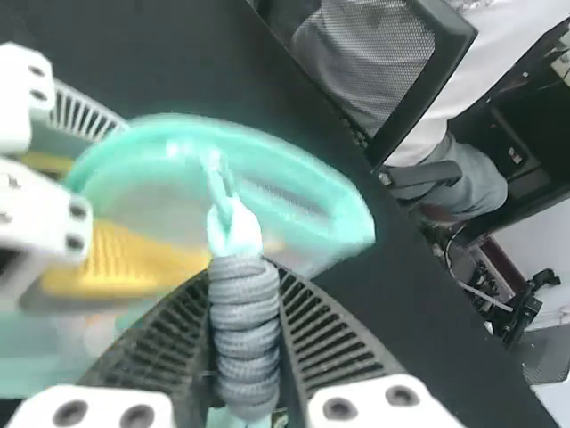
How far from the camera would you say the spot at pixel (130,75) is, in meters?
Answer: 0.426 meters.
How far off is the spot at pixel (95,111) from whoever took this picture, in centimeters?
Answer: 16.1 centimeters.
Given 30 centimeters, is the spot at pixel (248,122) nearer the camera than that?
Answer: No.
